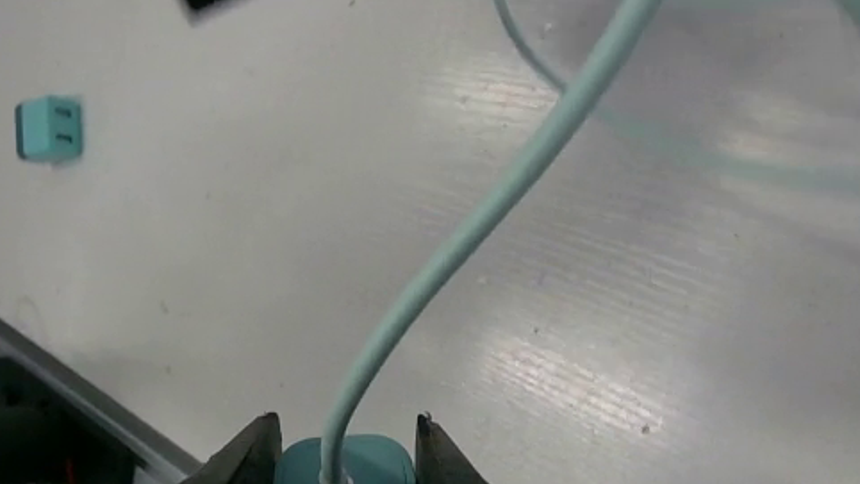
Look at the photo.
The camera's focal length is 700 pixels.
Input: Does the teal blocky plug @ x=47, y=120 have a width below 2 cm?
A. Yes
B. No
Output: B.
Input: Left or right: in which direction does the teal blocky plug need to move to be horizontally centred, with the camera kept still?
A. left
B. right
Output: B.
